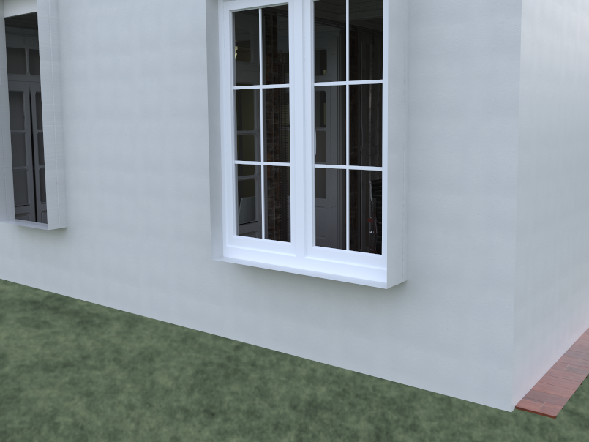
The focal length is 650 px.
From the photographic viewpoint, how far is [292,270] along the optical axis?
4.49 m

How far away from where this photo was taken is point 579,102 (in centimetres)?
460

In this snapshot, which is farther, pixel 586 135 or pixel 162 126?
pixel 162 126

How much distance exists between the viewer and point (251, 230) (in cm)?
634

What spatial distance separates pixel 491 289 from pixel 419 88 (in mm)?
1293

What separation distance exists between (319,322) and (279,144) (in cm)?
241

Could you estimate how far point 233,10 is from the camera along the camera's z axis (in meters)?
4.64

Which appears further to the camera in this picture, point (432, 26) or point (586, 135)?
point (586, 135)

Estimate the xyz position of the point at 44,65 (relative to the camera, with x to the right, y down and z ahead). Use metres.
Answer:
(-2.33, -1.45, 6.07)

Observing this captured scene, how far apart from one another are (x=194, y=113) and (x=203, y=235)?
98 cm

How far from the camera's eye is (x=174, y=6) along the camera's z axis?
16.9 ft

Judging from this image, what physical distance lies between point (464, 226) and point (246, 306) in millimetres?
1951

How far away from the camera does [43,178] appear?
8357 millimetres

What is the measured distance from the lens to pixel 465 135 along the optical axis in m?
3.80

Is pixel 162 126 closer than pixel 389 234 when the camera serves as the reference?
No

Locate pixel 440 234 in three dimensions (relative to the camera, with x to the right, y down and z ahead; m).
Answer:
(0.90, 0.08, 3.99)

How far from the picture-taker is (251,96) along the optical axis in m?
6.19

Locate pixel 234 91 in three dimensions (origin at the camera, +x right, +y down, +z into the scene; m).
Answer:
(-0.46, -0.98, 4.89)

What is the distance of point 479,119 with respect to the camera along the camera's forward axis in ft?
12.2

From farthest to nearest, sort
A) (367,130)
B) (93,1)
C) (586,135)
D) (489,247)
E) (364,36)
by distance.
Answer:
(367,130) → (364,36) → (93,1) → (586,135) → (489,247)

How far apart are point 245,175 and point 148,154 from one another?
103cm

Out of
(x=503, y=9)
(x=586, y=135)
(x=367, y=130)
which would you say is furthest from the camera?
(x=367, y=130)

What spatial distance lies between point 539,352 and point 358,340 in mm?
1193
